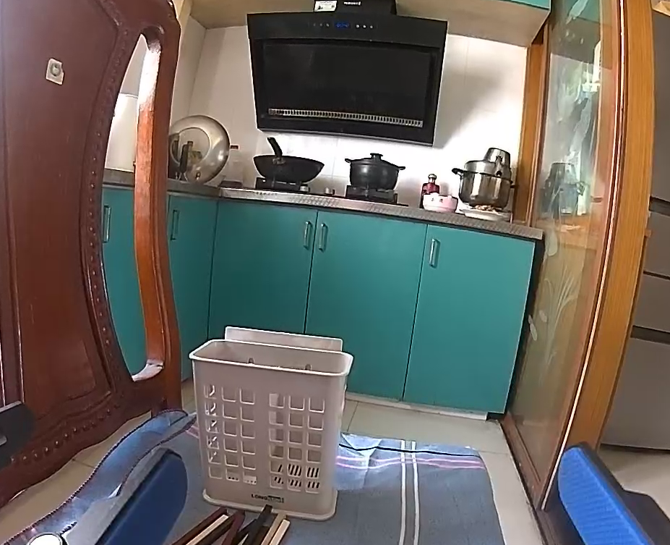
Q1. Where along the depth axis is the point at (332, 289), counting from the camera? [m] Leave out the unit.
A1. 1.598

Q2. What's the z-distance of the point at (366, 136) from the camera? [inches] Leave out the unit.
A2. 74.5

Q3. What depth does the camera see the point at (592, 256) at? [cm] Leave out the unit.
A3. 97.5

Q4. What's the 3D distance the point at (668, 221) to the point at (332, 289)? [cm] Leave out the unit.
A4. 125.0

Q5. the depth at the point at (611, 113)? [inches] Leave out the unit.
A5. 35.4

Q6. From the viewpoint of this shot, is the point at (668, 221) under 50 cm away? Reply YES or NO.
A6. NO.

